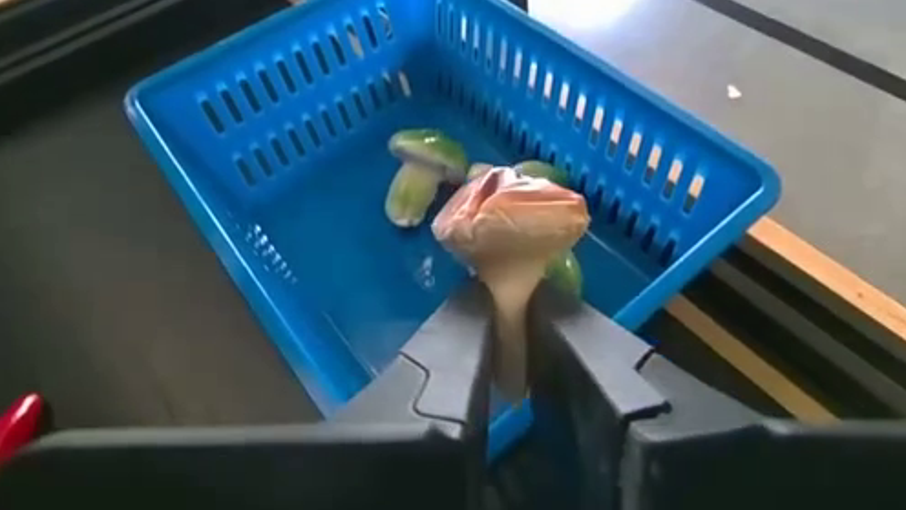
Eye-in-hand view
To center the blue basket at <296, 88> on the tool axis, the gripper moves 7.0 cm left and 1.9 cm up.
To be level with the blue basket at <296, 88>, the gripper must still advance 12.2 cm.
